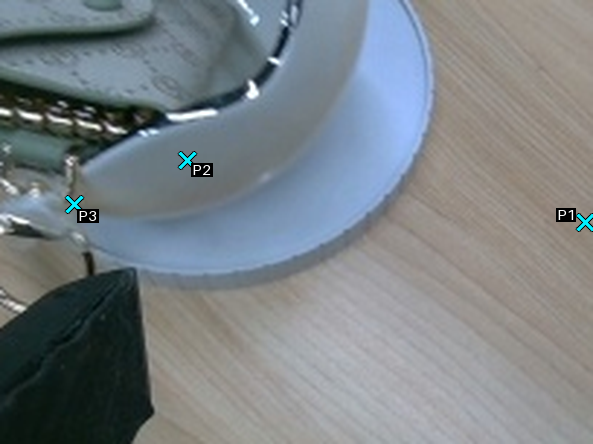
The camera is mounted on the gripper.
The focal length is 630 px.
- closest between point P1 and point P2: point P2
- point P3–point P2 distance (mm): 30
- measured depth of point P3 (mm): 163
